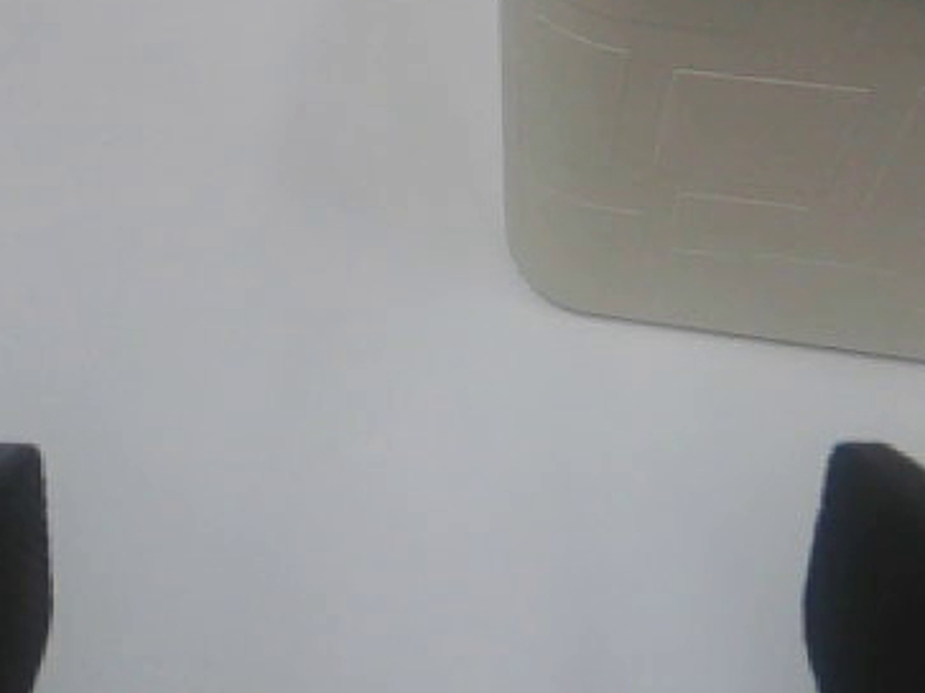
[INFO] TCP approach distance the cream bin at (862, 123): 7.9 inches.
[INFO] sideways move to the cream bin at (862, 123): Right: 4.4 inches.
